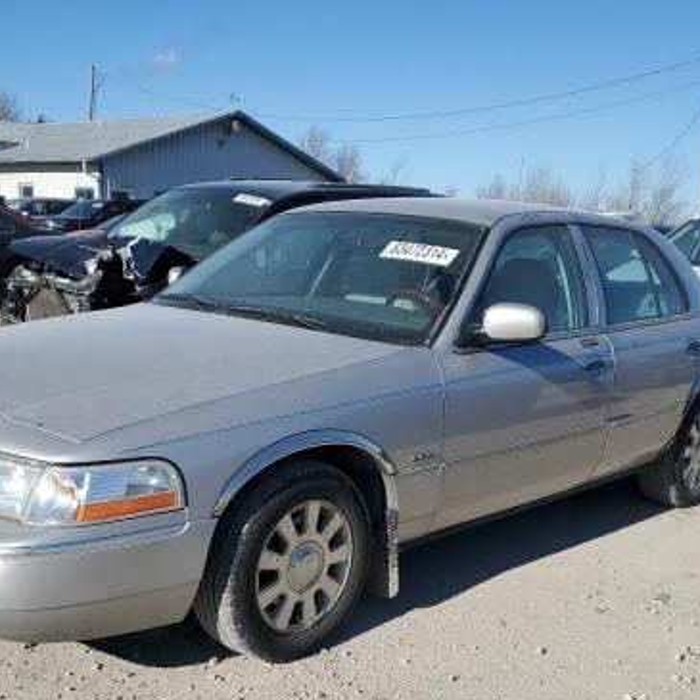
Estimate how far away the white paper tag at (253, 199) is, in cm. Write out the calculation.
Edges: (234, 197), (269, 204)
Physical span ≈ 31.1 cm
Span in pixels = √((269 - 234)² + (204 - 197)²) = 36 px
Focal length ≈ 980 px
Depth = focal length · physical span / span in pixels = 980 · 31.1 / 36 = 846.6 cm
